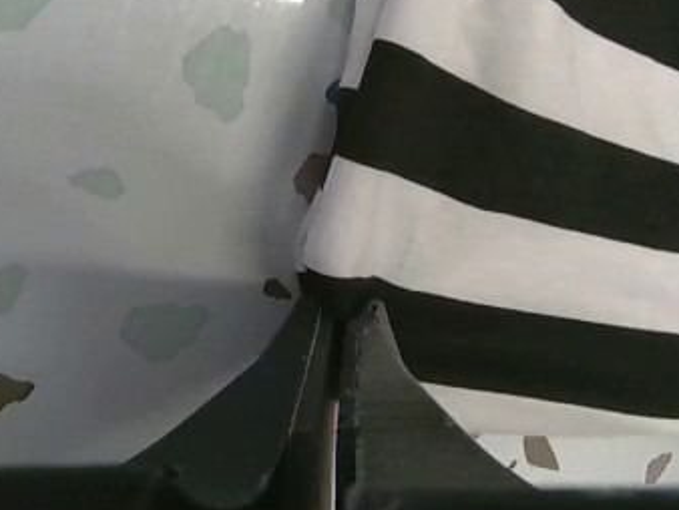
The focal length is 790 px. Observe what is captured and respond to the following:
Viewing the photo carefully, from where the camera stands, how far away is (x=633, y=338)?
18.3 centimetres

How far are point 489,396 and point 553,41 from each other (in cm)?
7.5

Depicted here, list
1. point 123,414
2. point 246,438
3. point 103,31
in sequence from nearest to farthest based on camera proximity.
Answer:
point 246,438, point 103,31, point 123,414

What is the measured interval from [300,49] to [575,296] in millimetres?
82

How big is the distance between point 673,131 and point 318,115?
0.083m

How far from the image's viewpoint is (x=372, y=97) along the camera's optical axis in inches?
5.16

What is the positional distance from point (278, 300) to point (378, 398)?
0.057m

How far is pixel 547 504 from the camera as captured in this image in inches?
1.31

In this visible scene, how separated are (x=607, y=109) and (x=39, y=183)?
4.28 inches

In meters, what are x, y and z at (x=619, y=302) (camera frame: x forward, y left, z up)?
(0.177, -0.064, -0.011)

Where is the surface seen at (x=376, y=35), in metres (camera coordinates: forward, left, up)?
(0.132, -0.006, 0.038)

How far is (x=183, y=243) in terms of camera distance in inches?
5.41

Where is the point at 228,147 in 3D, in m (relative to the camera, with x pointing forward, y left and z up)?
(0.135, 0.019, 0.019)

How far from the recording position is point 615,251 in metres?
0.171

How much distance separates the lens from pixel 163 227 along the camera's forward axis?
0.135 meters

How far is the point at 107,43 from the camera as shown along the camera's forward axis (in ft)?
0.395

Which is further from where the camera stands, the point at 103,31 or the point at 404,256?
the point at 404,256

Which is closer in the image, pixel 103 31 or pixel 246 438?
pixel 246 438

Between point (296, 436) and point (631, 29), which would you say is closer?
point (296, 436)

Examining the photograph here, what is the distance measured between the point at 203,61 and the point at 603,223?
92 millimetres

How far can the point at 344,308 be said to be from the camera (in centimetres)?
14.1

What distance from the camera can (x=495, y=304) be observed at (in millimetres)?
162

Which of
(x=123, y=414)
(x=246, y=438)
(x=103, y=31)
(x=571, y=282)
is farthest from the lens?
(x=571, y=282)
